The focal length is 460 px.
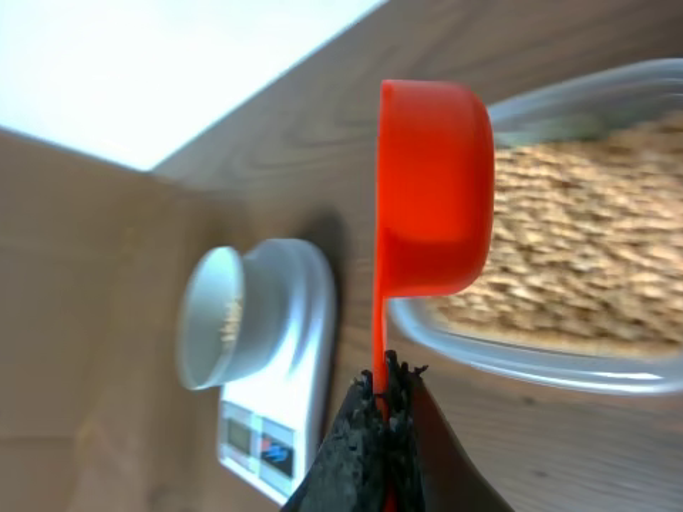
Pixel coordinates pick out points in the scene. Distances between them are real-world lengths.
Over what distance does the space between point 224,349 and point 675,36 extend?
410 mm

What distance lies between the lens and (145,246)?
99.1 centimetres

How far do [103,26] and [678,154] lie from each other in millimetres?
637

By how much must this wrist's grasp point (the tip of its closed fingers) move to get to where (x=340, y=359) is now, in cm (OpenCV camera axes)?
(-0.7, 5.1, 28.7)

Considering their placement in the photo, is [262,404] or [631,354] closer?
[631,354]

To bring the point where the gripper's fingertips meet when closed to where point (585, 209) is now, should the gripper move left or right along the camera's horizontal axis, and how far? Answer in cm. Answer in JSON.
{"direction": "right", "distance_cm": 9.8}

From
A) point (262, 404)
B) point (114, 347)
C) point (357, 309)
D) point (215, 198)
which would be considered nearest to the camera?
point (357, 309)

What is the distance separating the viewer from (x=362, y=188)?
41.4cm

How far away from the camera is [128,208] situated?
1138 millimetres

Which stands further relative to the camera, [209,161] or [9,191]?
[9,191]

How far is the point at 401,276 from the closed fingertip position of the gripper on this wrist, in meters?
0.032

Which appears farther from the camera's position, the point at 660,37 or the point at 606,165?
the point at 660,37

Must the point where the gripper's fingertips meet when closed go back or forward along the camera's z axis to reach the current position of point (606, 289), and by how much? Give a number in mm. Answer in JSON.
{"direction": "forward", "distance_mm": 90}

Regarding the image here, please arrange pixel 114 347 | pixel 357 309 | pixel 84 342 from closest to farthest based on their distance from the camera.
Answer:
pixel 357 309 < pixel 114 347 < pixel 84 342

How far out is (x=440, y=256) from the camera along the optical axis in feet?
0.337

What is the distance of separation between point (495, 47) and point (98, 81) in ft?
2.086

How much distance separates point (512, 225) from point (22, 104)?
959 millimetres

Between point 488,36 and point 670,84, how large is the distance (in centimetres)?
20.1

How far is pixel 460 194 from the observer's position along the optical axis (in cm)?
10.2

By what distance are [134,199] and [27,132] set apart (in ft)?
0.800

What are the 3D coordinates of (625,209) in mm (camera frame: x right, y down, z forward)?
(114, -18, 176)

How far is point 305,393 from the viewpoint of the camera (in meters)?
0.373

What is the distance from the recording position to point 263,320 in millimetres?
371

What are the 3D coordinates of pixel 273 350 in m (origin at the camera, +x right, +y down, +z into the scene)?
(-0.055, 0.078, 0.384)

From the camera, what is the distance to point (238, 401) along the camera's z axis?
0.462m

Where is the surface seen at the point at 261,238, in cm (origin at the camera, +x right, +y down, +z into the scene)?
(-9.4, -2.1, 55.7)

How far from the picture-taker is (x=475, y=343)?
20.1 centimetres
